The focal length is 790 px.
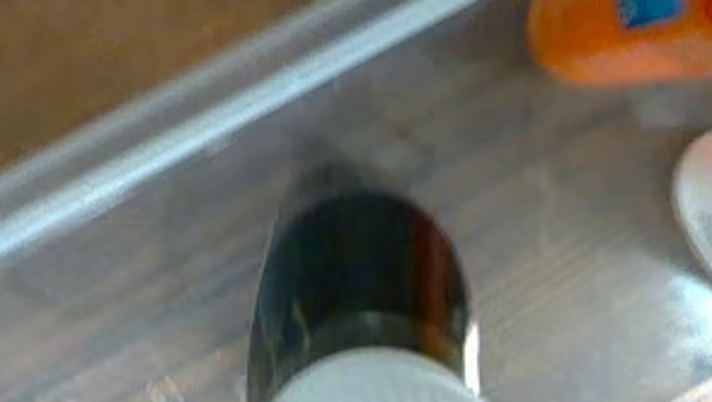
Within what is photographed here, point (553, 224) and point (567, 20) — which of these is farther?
point (553, 224)

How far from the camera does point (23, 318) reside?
18.0 cm

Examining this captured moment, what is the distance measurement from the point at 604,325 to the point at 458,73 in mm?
71

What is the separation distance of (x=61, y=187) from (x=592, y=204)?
12.2 centimetres

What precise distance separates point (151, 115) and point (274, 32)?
3.3cm

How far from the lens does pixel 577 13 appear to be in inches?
5.79

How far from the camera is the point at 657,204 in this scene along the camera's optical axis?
0.615 feet

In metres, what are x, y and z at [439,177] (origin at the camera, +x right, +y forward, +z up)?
(0.019, 0.182, 0.005)

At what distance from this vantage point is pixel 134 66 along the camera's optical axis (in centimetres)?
17.3

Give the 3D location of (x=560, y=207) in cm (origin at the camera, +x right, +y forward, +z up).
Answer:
(4.8, 18.6, -0.1)

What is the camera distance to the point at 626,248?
189 millimetres

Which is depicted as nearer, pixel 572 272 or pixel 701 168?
pixel 701 168

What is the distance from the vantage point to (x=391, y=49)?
0.18 meters

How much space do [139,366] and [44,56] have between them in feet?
0.24

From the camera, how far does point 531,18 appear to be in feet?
0.57

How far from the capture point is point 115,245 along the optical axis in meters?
0.18

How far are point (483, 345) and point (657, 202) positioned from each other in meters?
0.05

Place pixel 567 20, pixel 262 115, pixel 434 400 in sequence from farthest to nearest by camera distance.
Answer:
pixel 262 115 → pixel 567 20 → pixel 434 400

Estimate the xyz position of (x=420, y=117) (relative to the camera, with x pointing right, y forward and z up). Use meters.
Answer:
(0.015, 0.179, 0.019)

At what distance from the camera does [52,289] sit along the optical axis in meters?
0.18

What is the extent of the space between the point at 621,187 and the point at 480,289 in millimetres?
41

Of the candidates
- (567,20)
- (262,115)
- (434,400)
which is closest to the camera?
(434,400)
